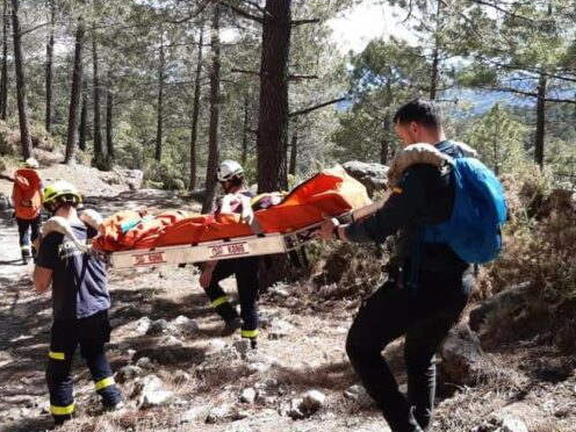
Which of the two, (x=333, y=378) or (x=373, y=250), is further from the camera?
(x=373, y=250)

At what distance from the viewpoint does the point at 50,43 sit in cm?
2604

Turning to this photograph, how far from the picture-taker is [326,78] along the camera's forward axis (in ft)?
77.0

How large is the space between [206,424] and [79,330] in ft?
3.93

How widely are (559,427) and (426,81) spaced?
23.7 meters

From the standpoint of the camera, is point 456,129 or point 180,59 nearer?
point 180,59

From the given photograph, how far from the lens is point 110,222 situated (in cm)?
462

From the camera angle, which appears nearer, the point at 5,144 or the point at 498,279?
the point at 498,279

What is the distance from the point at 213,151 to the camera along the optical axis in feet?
59.6

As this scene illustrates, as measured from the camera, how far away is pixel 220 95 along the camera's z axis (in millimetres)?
17795

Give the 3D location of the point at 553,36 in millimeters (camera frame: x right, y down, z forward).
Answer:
(3545, -2396, 7882)

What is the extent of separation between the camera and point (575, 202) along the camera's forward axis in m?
6.35

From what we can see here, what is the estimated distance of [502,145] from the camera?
1399 inches

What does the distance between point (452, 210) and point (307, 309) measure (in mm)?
4699

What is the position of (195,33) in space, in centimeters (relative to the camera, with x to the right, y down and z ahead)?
(-199, -396, 1296)

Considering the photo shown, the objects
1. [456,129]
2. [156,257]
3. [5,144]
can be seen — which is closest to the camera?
[156,257]

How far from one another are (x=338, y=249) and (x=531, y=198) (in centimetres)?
261

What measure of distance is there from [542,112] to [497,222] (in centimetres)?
1995

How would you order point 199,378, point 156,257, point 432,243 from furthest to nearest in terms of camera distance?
1. point 199,378
2. point 156,257
3. point 432,243

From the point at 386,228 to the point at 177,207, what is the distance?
56.5 feet

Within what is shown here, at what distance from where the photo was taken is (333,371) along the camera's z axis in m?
5.35

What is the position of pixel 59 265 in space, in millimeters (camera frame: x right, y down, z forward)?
(-1718, 372, 4556)

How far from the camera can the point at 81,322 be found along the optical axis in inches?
181
